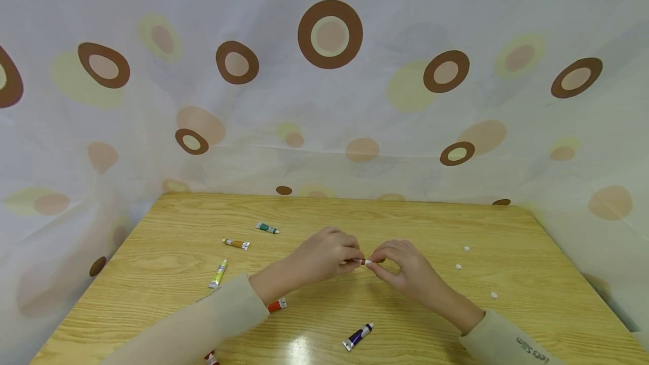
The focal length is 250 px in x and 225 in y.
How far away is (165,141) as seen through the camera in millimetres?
550

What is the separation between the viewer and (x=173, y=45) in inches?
16.12

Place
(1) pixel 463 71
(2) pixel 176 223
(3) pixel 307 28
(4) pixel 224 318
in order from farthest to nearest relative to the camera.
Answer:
(2) pixel 176 223, (1) pixel 463 71, (3) pixel 307 28, (4) pixel 224 318

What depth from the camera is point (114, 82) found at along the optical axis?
42.4cm

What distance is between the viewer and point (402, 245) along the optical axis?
413 mm

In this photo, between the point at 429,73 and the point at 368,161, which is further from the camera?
the point at 368,161

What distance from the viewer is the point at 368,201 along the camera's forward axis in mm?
678

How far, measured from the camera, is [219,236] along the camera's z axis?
58.2 cm

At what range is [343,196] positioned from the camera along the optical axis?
683mm

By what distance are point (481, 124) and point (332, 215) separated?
389 mm

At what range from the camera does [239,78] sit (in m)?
0.44

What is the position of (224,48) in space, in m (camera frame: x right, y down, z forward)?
(-0.153, -0.242, 0.407)

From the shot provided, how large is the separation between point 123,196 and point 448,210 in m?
0.79

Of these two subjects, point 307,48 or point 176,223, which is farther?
point 176,223

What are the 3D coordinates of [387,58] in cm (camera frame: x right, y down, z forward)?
(11.4, -22.8, 41.2)

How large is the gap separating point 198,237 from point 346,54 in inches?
20.54

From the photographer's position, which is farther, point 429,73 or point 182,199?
point 182,199

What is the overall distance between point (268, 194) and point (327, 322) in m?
0.38

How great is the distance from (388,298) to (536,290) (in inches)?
11.42

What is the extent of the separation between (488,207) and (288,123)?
1.889ft

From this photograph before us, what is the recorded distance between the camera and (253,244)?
1.857 feet

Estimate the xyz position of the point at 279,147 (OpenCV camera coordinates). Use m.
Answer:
(-0.088, -0.090, 0.562)

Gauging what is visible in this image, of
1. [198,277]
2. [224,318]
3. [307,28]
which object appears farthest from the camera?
[198,277]
